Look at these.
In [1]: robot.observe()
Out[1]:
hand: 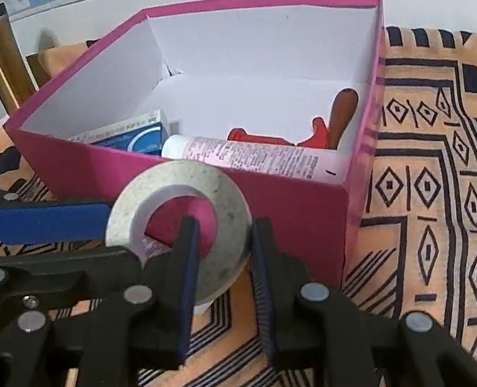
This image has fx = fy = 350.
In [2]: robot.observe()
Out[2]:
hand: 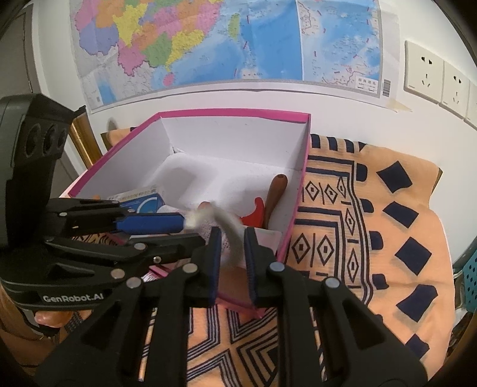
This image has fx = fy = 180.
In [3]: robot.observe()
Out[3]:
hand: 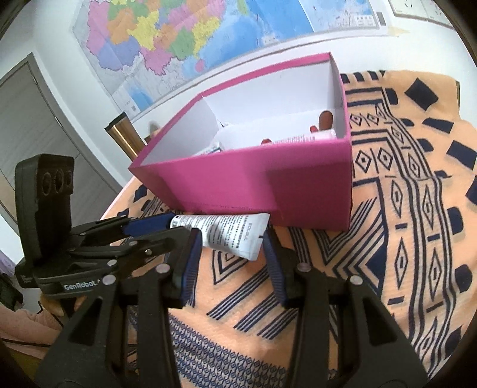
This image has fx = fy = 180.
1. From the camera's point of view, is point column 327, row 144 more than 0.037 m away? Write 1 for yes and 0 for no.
1
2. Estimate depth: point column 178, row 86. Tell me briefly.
About 0.446 m from the camera.
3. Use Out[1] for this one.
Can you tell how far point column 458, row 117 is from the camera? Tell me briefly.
Estimated at 0.294 m.
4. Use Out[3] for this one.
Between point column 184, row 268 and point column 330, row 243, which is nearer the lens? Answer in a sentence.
Point column 184, row 268 is the nearer one.
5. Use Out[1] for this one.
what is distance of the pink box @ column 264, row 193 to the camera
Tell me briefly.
0.161 m, roughly.
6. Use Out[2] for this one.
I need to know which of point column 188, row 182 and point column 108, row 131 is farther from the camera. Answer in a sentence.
Point column 108, row 131 sits farther back.
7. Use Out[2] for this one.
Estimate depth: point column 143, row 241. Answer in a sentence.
Its depth is about 0.098 m.
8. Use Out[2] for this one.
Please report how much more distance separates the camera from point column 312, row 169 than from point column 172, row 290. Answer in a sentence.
It's 0.224 m deeper.
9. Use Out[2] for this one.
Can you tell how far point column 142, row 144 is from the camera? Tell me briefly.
Roughly 0.319 m.
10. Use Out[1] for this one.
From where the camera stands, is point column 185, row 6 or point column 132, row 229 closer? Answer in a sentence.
Point column 132, row 229 is the nearer one.
